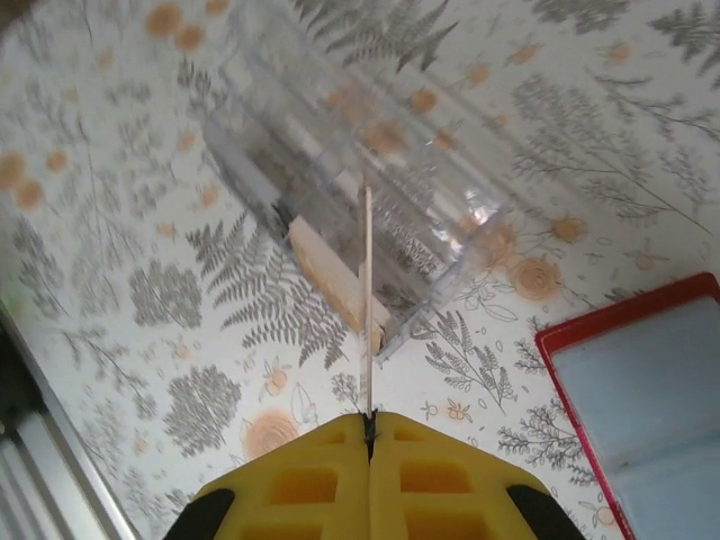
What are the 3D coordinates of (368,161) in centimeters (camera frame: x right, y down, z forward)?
(0.4, -8.0, 32.4)

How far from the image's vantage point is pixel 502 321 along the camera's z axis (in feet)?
0.91

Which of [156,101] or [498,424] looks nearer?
[498,424]

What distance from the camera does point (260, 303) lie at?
12.50 inches

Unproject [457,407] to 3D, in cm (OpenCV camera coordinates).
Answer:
(5.8, 8.6, 27.2)

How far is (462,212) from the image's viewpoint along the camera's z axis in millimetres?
300

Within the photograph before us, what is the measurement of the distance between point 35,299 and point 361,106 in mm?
313

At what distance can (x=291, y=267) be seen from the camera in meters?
0.32

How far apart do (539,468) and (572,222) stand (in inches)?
6.01

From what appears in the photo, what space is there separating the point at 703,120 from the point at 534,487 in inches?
12.43

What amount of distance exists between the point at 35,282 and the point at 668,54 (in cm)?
51.4

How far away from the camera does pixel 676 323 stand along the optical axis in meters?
0.25

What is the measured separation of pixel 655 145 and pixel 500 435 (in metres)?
0.21

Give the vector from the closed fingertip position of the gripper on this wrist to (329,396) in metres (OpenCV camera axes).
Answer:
(-0.024, 0.048, 0.198)

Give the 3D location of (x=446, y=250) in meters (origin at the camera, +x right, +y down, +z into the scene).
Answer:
(0.056, -0.013, 0.296)

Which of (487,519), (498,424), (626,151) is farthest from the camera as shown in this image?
(626,151)

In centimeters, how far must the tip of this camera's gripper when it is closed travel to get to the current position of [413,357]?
19.5

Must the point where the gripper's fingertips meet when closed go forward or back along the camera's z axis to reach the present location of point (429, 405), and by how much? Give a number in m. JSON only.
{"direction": "forward", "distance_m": 0.182}

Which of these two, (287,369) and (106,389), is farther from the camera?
(106,389)

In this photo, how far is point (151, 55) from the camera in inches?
15.70

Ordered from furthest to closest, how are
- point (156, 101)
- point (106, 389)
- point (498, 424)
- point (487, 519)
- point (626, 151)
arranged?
point (156, 101) → point (106, 389) → point (626, 151) → point (498, 424) → point (487, 519)

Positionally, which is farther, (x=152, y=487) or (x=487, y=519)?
(x=152, y=487)

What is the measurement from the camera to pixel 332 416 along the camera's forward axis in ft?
0.94

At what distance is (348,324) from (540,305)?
0.408ft

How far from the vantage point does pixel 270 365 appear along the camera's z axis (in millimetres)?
305

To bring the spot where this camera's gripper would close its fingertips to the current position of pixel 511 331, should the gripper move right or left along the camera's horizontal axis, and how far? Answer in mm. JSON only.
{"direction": "right", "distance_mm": 92}

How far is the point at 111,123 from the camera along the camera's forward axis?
0.39 m
